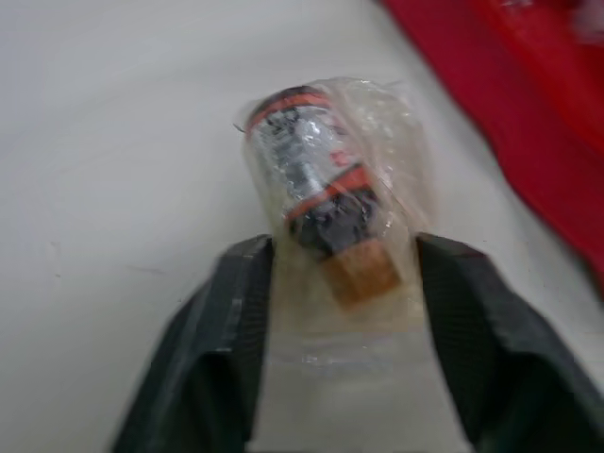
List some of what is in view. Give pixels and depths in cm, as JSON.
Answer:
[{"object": "bag", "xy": [315, 180], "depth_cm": 9.5}]

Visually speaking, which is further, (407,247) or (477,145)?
(477,145)

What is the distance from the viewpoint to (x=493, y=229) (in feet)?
0.36

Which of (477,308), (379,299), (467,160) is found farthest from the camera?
(467,160)

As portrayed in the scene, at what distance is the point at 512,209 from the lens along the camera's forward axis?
0.12 m

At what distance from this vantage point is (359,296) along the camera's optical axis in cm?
9.3

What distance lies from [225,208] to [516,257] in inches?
3.43

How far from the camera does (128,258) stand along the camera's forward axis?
10.1 cm

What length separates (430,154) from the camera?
4.66 inches

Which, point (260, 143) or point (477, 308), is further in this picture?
point (260, 143)

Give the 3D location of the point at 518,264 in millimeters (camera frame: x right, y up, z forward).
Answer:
(63, -11, 108)

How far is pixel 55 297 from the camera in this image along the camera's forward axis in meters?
0.10

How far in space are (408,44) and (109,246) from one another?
125mm

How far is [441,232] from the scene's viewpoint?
0.11 metres

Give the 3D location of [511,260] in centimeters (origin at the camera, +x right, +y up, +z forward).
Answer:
(6.1, -1.0, 10.8)

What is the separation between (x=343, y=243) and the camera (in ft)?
0.30

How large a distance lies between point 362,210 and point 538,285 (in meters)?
0.06

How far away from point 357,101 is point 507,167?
0.05 metres
